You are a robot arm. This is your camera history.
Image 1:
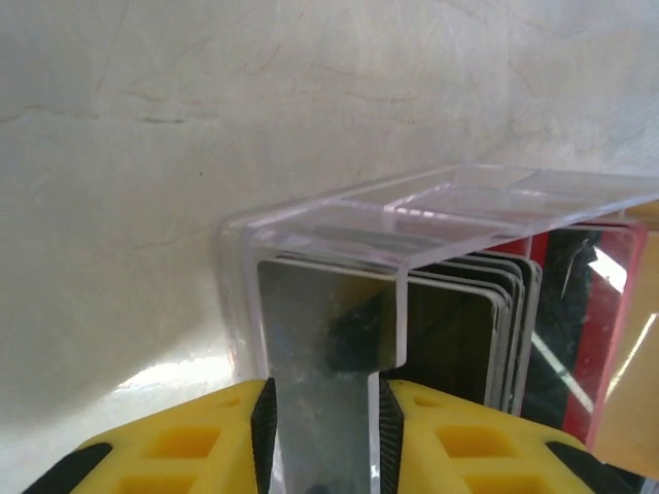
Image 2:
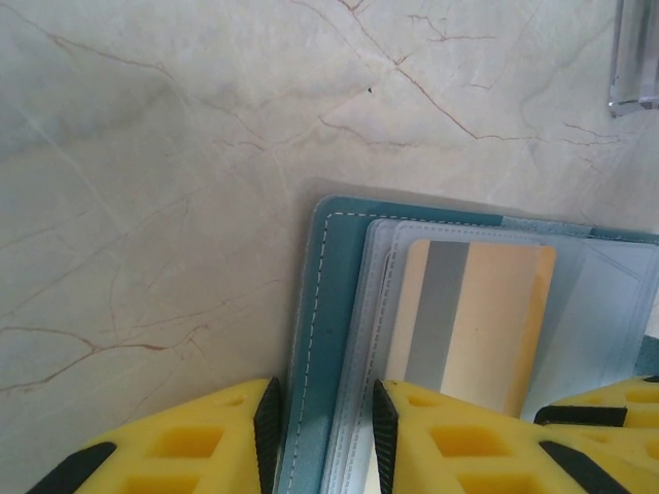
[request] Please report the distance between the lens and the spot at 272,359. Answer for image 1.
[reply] About 104 mm from the camera.
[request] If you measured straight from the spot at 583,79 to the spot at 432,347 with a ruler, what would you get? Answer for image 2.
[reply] Roughly 90 mm.
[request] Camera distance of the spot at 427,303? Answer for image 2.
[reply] 99 mm, roughly.
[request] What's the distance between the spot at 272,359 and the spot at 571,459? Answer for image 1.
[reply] approx 67 mm
